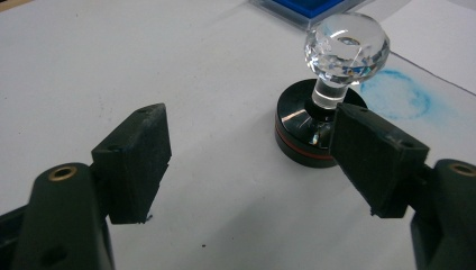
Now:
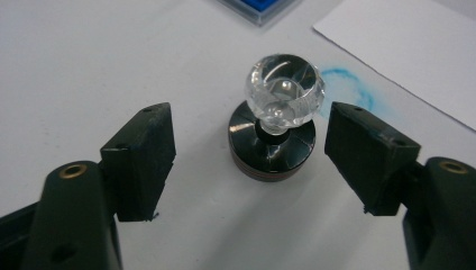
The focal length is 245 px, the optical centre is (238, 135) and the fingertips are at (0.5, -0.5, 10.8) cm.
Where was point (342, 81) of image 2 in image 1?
[394, 81]
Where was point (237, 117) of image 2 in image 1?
[286, 100]
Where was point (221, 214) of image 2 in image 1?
[262, 194]
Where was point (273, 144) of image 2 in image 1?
[323, 121]
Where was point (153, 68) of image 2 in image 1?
[204, 61]
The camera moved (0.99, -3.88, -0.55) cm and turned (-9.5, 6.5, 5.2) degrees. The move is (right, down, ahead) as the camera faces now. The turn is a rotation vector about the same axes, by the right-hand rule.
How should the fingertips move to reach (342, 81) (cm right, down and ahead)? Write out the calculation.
In image 1: (394, 81)
Lens distortion: small
Corrected for the turn = (394, 81) rotated by (9.5, -6.5, -5.2) degrees = (357, 28)
Shift in y = 28 − 81 = -53 px
Pixels from centre = 28 − 135 = -107 px
Depth = (focal length × move down − pixels from centre × move ahead) ÷ shift = (245 × (-3.88) − (-107) × (-0.55)) ÷ (-53) = (-950.6 − 58.85) ÷ (-53) = -1009.45 ÷ (-53) = 19.0 cm
Right of the camera = (x − centre x) × depth ÷ focal length = (342 − 238) × 19.0 ÷ 245 = 8.1 cm
Down from the camera = (y − centre y) × depth ÷ focal length = (81 − 135) × 19.0 ÷ 245 = -4.2 cm
From the fingertips = (right, down, depth) − fingertips = (8.1, -4.2, 19.0) − (0.5, -0.5, 10.8) = (7.6, -3.7, 8.2) cm
Between the fingers? no
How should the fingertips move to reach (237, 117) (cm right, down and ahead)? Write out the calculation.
In image 1: (286, 100)
Lens distortion: small
Corrected for the turn = (286, 100) rotated by (9.5, -6.5, -5.2) degrees = (254, 55)
Shift in y = 55 − 117 = -62 px
Pixels from centre = 55 − 135 = -80 px
Depth = (focal length × move down − pixels from centre × move ahead) ÷ shift = (245 × (-3.88) − (-80) × (-0.55)) ÷ (-62) = (-950.6 − 44) ÷ (-62) = -994.6 ÷ (-62) = 16.0 cm
Right of the camera = (x − centre x) × depth ÷ focal length = (237 − 238) × 16.0 ÷ 245 = -0.1 cm
Down from the camera = (y − centre y) × depth ÷ focal length = (117 − 135) × 16.0 ÷ 245 = -1.2 cm
From the fingertips = (right, down, depth) − fingertips = (-0.1, -1.2, 16.0) − (0.5, -0.5, 10.8) = (-0.6, -0.7, 5.2) cm
Between the fingers? no
